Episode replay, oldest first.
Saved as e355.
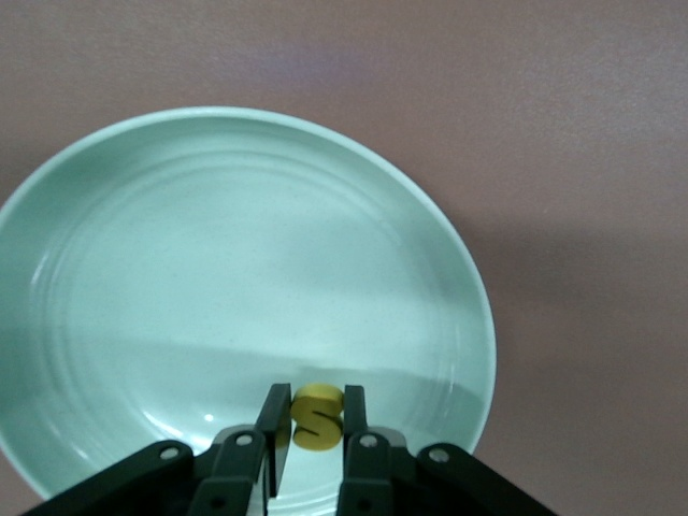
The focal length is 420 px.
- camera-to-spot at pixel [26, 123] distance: 15.6 cm.
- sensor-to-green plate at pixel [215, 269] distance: 16.9 cm.
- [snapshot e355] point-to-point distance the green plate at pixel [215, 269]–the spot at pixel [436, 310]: 9.1 cm.
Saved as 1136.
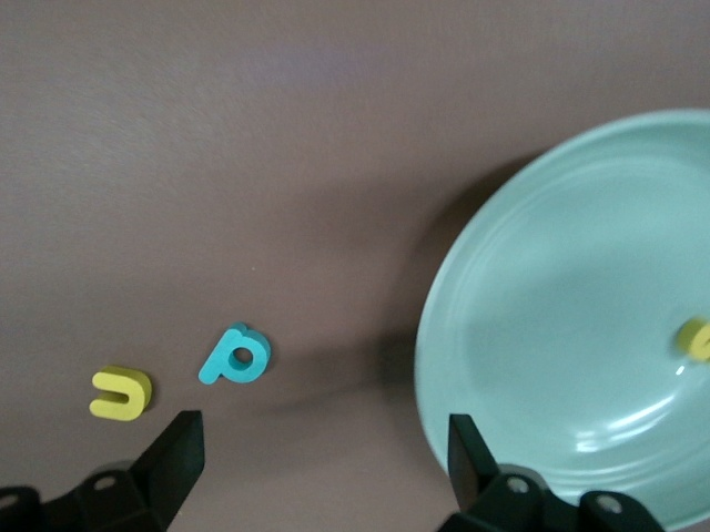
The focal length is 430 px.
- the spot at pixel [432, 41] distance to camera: 17.2 cm.
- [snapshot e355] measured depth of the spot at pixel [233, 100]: 15.4 cm.
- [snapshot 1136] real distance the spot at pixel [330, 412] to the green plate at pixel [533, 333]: 10.5 cm.
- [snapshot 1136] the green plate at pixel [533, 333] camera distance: 20.2 cm.
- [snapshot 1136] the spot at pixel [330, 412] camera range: 21.2 cm.
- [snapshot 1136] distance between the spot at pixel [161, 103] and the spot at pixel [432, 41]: 11.3 cm.
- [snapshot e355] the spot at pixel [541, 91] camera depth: 15.4 cm.
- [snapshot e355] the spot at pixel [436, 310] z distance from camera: 16.7 cm.
